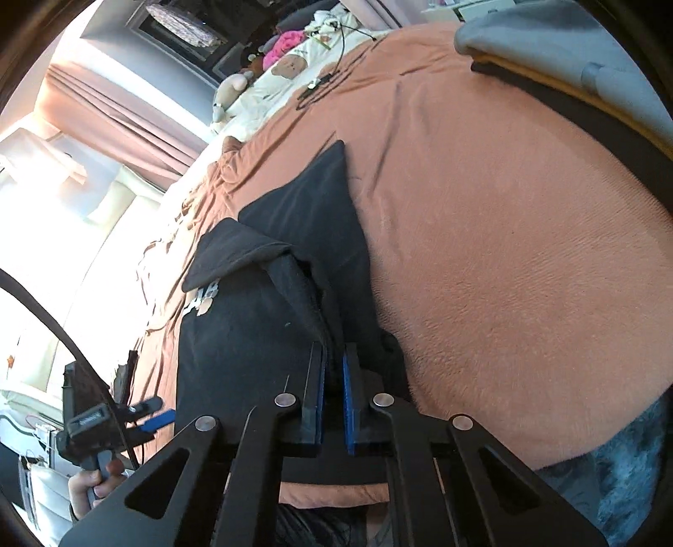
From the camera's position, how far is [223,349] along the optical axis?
187 mm

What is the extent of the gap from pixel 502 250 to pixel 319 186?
0.202m

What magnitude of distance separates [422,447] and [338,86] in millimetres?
621

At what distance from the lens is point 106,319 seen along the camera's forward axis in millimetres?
978

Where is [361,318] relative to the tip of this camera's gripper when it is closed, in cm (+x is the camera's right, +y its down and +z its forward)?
(1.5, -1.5, 3.1)

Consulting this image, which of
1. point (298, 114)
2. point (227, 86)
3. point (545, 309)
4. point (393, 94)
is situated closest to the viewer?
point (545, 309)

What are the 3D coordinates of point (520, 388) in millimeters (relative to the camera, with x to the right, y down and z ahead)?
(84, 47, 93)

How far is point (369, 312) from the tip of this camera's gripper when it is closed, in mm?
44

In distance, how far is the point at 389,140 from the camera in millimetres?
252

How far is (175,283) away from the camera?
568 millimetres

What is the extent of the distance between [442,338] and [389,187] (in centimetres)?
13.9

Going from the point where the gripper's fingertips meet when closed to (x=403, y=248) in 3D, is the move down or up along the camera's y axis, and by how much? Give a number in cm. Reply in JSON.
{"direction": "up", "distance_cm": 6.1}

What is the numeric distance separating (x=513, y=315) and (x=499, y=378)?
0.103 feet

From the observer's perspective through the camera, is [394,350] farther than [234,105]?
No

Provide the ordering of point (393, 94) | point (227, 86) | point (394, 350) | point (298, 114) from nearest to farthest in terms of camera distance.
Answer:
point (394, 350), point (393, 94), point (298, 114), point (227, 86)

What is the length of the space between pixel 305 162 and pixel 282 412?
0.379 meters

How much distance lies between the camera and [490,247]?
0.437ft

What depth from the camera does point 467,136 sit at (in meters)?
0.180

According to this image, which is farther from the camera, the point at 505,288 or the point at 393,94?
the point at 393,94

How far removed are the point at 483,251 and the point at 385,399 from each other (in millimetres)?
104

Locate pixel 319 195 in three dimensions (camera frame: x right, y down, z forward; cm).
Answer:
(-1.5, -9.0, 26.2)

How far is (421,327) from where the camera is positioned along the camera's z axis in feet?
0.470

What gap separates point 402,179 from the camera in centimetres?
21.0

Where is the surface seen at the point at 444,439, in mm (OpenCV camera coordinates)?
(33, 46, 65)

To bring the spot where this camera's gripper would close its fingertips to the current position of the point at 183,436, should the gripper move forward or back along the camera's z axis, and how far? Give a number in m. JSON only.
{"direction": "back", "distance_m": 0.071}

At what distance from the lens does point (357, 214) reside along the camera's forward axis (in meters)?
0.221
